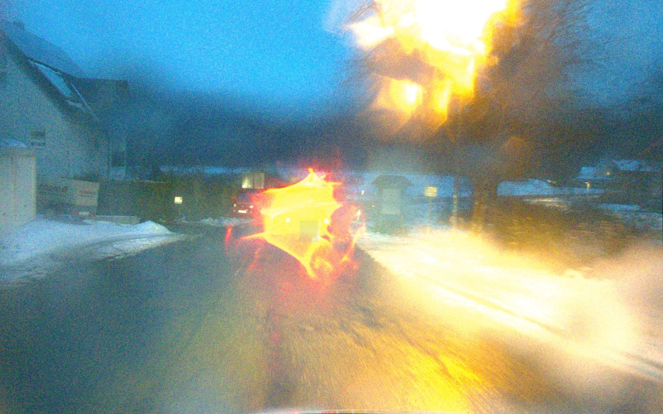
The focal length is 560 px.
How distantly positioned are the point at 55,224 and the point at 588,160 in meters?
18.5

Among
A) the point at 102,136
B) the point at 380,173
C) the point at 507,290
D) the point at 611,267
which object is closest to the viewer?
the point at 507,290

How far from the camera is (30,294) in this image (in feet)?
31.3

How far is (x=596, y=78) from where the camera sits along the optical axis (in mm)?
19207

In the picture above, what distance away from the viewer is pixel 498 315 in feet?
26.2

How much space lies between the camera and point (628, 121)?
16.2 metres

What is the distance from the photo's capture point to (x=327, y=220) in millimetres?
18144

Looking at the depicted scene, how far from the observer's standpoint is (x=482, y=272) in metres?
11.7

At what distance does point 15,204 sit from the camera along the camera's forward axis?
16.4 m

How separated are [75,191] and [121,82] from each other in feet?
60.4

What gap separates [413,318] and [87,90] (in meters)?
34.0

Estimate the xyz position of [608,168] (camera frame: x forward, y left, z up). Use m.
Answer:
(19.75, -9.62, 1.18)

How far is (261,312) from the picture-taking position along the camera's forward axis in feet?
26.3

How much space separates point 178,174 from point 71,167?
763 centimetres

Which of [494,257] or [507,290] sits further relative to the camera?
[494,257]

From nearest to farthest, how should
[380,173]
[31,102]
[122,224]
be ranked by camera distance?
[122,224] → [380,173] → [31,102]

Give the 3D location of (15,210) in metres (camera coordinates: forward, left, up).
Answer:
(16.21, 9.36, -0.20)

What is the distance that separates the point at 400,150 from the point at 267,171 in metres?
26.9

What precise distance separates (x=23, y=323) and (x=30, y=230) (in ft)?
37.3

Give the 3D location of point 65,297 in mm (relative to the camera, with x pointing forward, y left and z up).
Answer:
(8932, 4346, -1437)

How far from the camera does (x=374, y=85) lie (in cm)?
1747

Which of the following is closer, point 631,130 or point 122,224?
point 631,130
